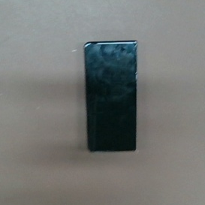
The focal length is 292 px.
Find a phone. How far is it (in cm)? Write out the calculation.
Position in the image: (111, 95)
Endpoints: (110, 41), (110, 151)
Size in pixels = 151 − 41 = 110 px
Real size ≈ 15.4 cm
Depth = focal length × real size / size in pixels = 292 × 15.4 / 110 = 40.9 cm
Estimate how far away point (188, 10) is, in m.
0.385
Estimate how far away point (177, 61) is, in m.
0.404
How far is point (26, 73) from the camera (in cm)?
39.8
